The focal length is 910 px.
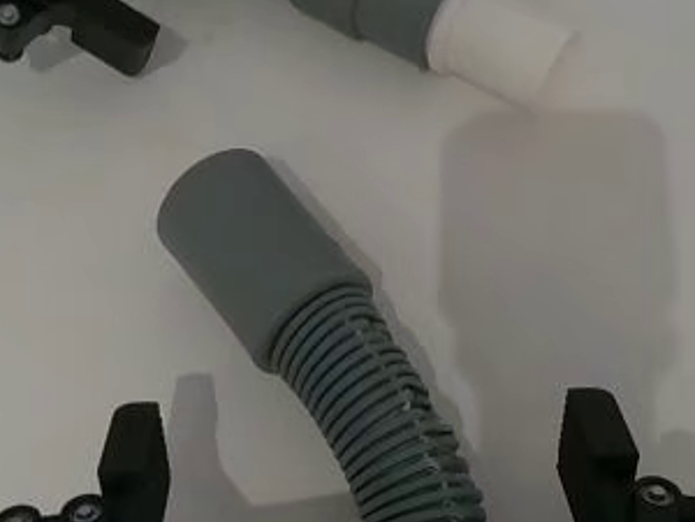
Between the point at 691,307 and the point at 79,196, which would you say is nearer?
the point at 691,307

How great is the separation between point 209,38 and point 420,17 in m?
0.06

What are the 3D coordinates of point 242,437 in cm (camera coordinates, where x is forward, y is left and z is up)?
(16.9, 2.0, -3.3)

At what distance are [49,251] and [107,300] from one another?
1.9 centimetres

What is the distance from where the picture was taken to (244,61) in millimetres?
208

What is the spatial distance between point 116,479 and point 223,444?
0.03 metres

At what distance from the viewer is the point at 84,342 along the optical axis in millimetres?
184

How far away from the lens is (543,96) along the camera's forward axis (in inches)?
7.52

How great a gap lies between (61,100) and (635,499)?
0.15 m

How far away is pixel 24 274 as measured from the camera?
19.3cm

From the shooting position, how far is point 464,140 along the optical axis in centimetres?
19.0

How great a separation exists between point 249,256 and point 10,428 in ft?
0.21

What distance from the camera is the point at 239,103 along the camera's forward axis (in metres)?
0.20

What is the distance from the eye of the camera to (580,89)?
0.19 metres

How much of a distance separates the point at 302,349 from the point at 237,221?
0.03 meters

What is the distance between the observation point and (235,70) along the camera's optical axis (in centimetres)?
20.7

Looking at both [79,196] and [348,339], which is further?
[79,196]

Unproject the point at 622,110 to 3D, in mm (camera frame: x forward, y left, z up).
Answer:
(187, -55, 30)

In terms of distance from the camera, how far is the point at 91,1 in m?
0.20

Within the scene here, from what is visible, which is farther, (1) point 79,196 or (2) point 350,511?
(1) point 79,196

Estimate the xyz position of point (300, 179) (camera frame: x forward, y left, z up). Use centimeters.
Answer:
(19.2, 1.0, 1.7)
